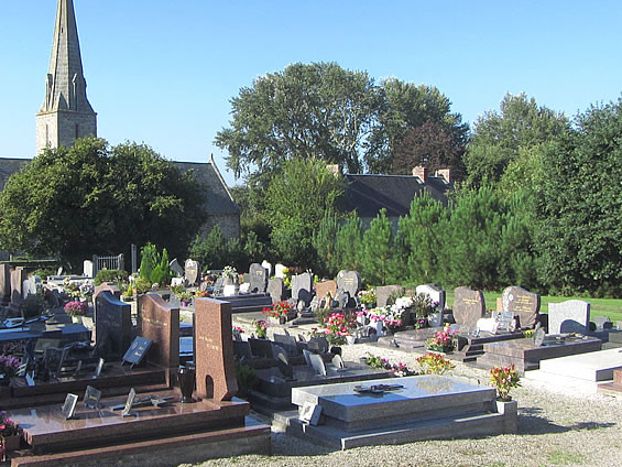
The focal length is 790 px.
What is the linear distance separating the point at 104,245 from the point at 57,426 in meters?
28.1

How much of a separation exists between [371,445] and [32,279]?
1436 centimetres

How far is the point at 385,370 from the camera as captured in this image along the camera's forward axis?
11.4m

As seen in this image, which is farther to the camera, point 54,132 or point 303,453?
point 54,132

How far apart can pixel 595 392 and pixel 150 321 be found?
21.6 ft

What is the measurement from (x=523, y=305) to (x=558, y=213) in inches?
492

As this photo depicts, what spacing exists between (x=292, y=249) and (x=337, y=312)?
1819 centimetres

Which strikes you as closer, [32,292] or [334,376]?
[334,376]

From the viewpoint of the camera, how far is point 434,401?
9263mm

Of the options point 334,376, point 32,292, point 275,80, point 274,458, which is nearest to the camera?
point 274,458

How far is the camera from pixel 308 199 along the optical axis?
4511 centimetres

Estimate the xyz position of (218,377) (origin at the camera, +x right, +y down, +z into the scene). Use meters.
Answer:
(-1.02, 1.58, 8.61)

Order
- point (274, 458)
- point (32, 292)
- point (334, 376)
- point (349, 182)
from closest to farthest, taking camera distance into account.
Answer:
point (274, 458) → point (334, 376) → point (32, 292) → point (349, 182)

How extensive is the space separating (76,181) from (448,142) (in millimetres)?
36820

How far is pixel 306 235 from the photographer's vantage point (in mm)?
39133

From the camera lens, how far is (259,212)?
5826 centimetres

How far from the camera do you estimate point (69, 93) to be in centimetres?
5836

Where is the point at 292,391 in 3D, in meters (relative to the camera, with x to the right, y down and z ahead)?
(-0.23, 1.93, 9.67)

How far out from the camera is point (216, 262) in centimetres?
3635

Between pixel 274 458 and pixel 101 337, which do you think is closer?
pixel 274 458

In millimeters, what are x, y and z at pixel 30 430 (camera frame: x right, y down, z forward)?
(-2773, 1944, 7633)

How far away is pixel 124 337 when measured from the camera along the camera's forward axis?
1112 cm

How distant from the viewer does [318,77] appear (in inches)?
2544
